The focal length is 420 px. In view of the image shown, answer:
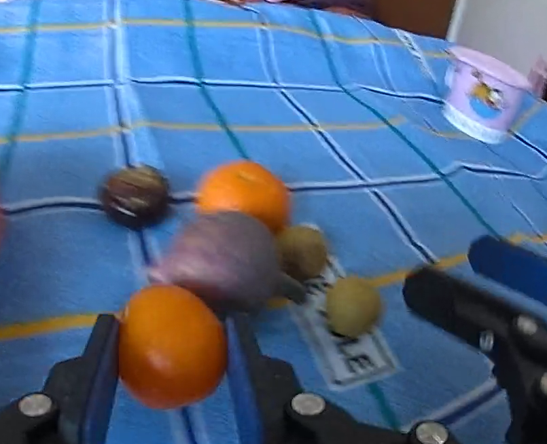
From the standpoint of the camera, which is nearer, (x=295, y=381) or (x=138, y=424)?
(x=295, y=381)

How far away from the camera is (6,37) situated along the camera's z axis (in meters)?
0.294

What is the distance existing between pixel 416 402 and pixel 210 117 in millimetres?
240

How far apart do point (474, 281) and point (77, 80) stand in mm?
330

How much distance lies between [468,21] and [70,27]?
4323 millimetres

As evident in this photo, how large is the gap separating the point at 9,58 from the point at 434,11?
437.6 cm

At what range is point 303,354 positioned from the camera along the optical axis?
0.544ft

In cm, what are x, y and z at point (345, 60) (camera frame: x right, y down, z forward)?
(8.9, -18.0, 44.5)

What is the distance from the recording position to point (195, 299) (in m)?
0.120

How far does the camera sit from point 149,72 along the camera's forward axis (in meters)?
0.335

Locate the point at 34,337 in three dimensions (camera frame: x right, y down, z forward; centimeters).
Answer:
(-9.0, 4.6, 13.6)

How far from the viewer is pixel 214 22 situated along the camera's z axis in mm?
383

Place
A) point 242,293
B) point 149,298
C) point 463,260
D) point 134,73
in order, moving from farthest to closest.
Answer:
point 134,73, point 463,260, point 242,293, point 149,298

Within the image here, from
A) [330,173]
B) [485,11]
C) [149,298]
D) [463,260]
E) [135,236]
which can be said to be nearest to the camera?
[149,298]

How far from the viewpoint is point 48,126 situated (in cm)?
25.4

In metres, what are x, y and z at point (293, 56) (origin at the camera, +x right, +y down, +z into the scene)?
(0.027, -0.171, 0.412)

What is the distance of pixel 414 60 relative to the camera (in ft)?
1.609

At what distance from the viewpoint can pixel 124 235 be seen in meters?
0.191

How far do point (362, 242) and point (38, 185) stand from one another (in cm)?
18.6

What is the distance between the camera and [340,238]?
0.756 feet

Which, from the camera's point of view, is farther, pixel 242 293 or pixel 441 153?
pixel 441 153

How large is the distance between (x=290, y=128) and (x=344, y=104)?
0.091 metres

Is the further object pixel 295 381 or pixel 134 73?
pixel 134 73
